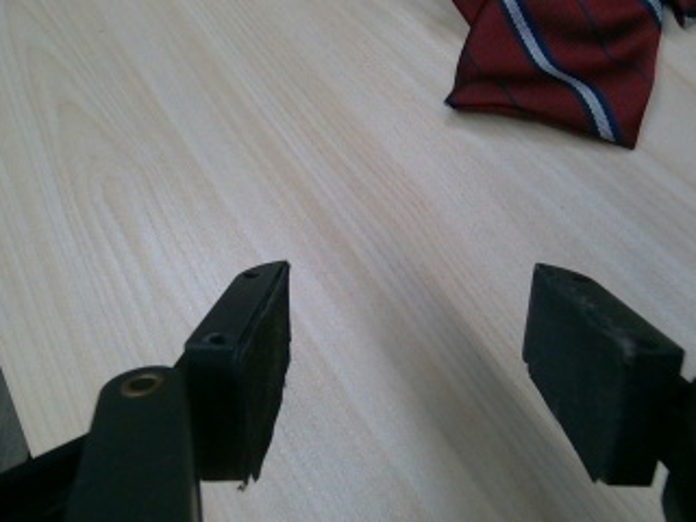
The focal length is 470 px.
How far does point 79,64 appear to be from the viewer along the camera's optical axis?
218 mm

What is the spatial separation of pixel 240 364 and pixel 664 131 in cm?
14.7

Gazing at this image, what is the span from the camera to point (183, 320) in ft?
0.553

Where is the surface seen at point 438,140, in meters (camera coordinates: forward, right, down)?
(0.162, 0.031, -0.042)

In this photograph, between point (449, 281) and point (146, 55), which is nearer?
point (449, 281)

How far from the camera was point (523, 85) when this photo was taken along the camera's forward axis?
0.151 m

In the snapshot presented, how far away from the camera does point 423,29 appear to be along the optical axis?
6.90 inches

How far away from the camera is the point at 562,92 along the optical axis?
146 millimetres

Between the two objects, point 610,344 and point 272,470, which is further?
point 272,470

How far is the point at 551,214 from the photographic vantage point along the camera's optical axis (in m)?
0.145

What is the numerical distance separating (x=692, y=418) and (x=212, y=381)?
0.065m

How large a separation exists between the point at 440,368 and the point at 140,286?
0.113 m

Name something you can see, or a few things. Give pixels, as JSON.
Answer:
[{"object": "striped red tie", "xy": [566, 59]}]

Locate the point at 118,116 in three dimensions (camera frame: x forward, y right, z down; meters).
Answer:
(0.203, -0.097, -0.061)

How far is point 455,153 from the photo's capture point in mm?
159

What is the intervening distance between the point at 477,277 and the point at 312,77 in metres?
0.100

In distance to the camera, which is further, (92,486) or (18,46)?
(18,46)

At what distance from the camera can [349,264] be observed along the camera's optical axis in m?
0.158
